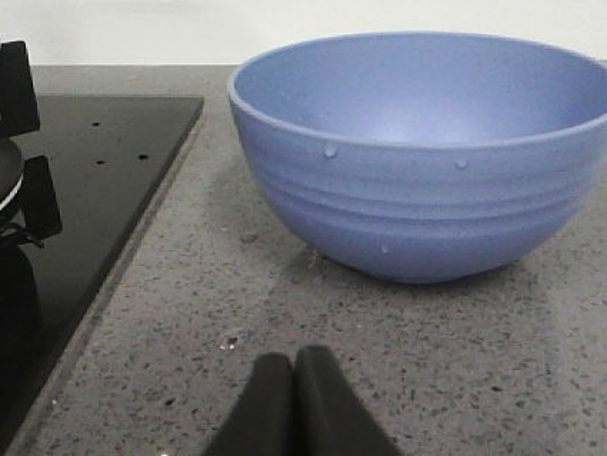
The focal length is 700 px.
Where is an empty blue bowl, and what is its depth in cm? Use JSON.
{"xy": [432, 149], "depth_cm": 19.7}
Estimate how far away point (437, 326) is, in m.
0.249
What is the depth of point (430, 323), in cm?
25.1
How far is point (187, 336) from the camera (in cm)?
24.8
